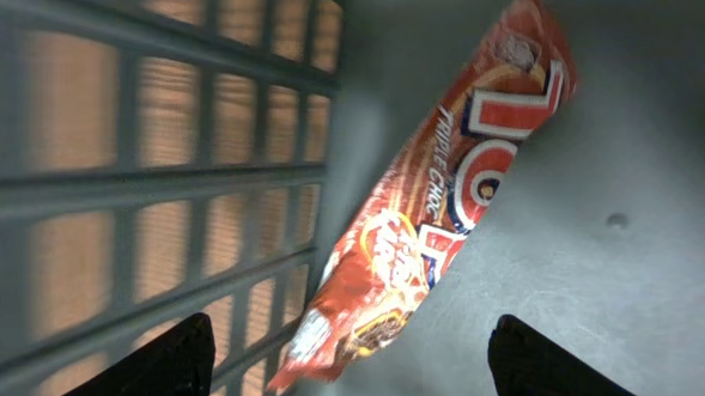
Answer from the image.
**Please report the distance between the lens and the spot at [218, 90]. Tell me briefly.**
The camera is 0.115m from the spot at [218, 90].

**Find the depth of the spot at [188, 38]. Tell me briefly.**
The spot at [188, 38] sits about 0.102m away.

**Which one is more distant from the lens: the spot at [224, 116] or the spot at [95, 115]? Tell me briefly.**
The spot at [224, 116] is deeper.

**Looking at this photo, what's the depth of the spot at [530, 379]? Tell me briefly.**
Roughly 0.076m from the viewpoint.

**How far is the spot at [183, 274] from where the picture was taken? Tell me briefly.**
The depth is 0.118m.

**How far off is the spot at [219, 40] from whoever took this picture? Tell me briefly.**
That's 0.112m.

